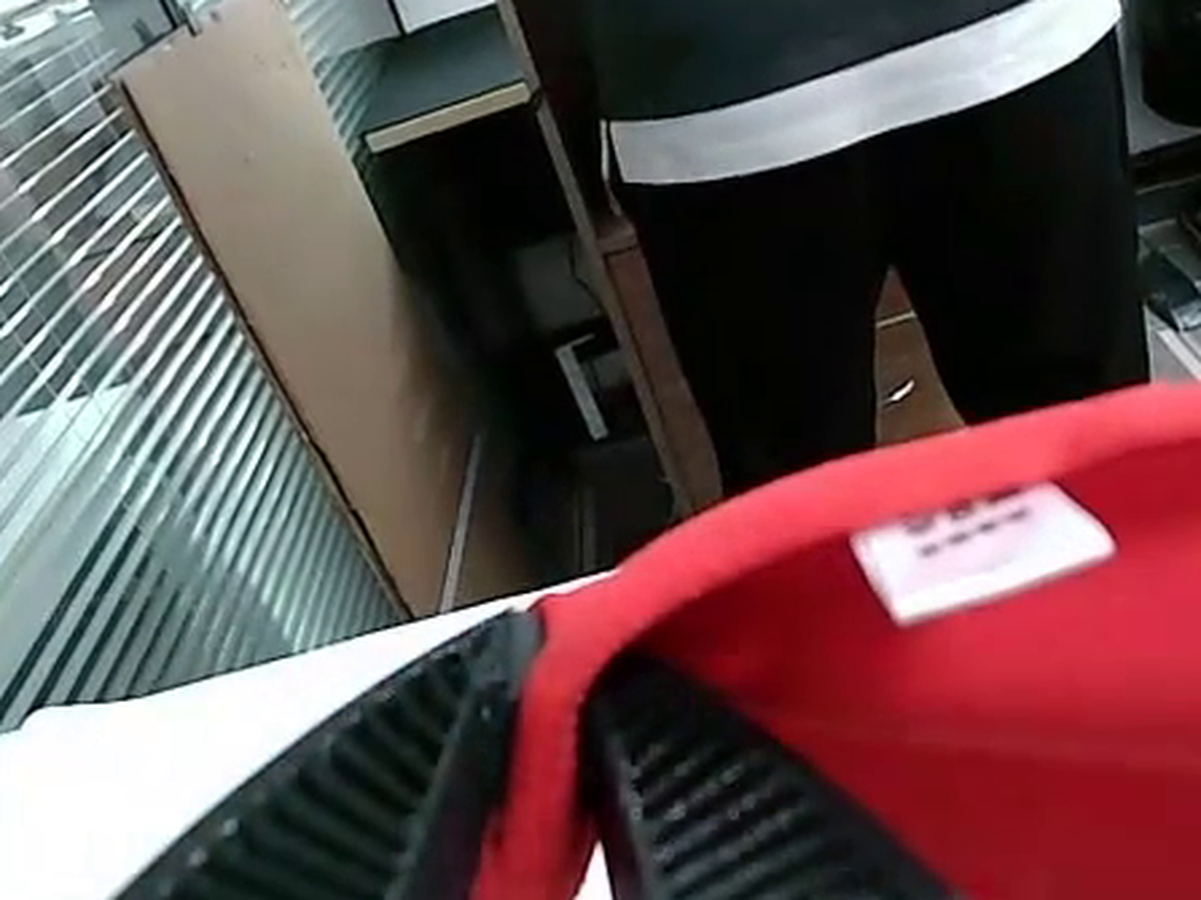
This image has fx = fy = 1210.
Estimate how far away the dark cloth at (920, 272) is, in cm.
86.4
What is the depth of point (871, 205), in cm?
84.7
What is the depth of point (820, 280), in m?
0.859
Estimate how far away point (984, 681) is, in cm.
13.5
